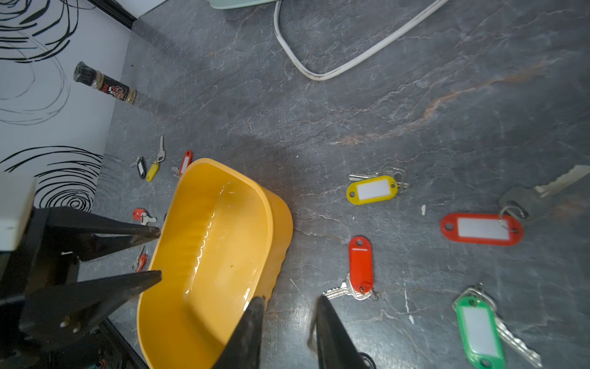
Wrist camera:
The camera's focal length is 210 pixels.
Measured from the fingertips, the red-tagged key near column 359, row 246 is 13.3cm away.
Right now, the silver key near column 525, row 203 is 18.9cm from the gripper tips.
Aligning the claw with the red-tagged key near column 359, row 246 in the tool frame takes 6.9cm right and 5.8cm down.
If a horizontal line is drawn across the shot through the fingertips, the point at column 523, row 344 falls below it.
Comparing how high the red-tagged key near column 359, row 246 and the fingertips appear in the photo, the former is higher.
